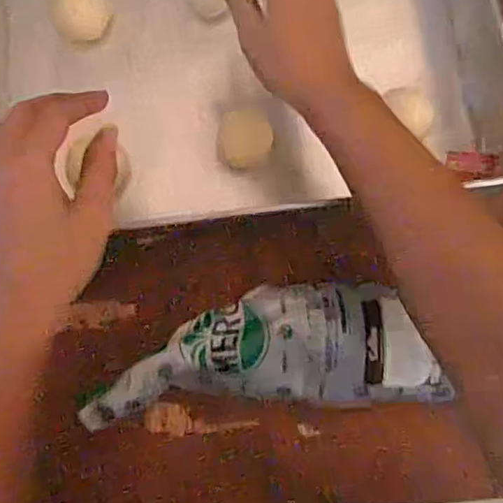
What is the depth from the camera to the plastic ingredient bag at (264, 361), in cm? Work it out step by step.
Edges: (79, 411), (448, 380)
Physical span across the line of sight ≈ 25.7 cm
Span in the image = sqrt((448 - 79)^2 + (411 - 380)^2) = 370 px
Focal length ≈ 560 px
Distance from the camera = focal length * physical span / span in the image = 560 * 25.7 / 370 = 38.9 cm
